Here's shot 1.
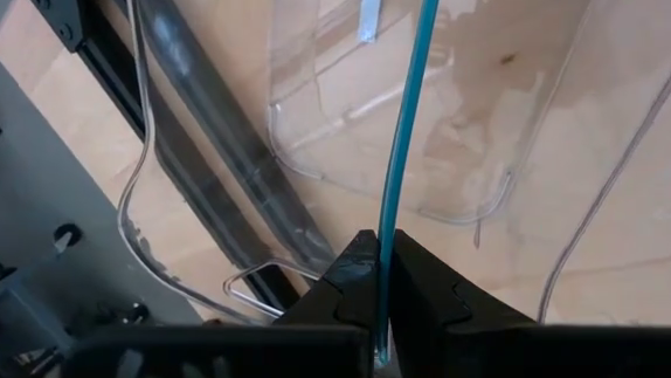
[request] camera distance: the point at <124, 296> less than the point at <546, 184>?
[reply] No.
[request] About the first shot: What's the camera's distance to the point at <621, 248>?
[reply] 0.19 metres.
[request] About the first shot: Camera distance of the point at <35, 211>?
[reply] 2.08 metres.
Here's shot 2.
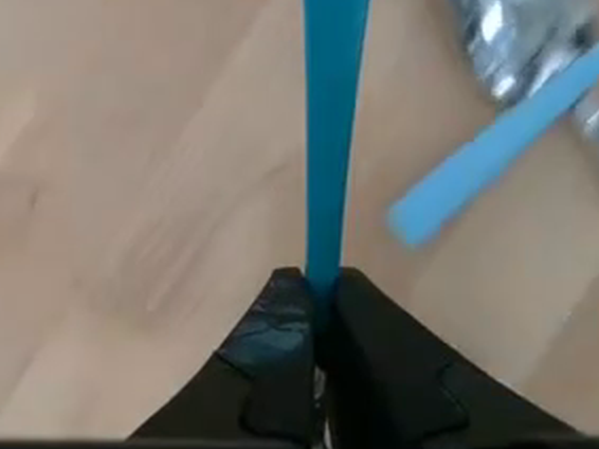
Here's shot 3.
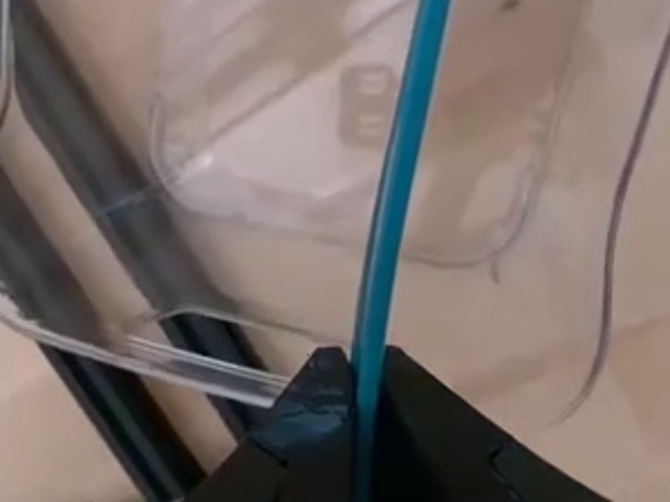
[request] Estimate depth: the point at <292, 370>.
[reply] 0.30 metres.
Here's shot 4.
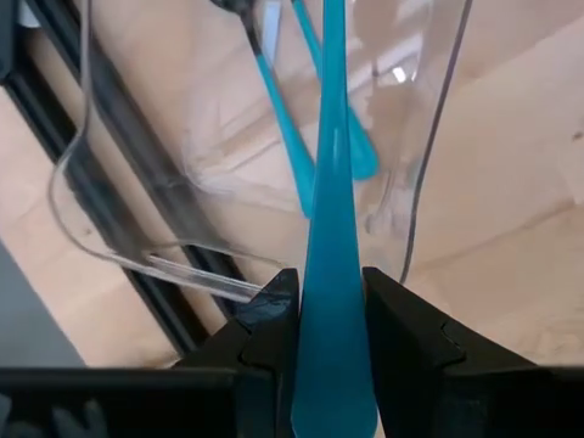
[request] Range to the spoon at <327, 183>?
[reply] 0.09 metres.
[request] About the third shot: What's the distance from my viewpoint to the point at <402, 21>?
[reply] 0.26 metres.
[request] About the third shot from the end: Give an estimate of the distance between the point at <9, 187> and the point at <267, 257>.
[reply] 0.09 metres.
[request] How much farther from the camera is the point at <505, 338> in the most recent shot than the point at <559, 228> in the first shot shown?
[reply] 0.06 metres.
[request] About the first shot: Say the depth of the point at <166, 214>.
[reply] 0.32 metres.
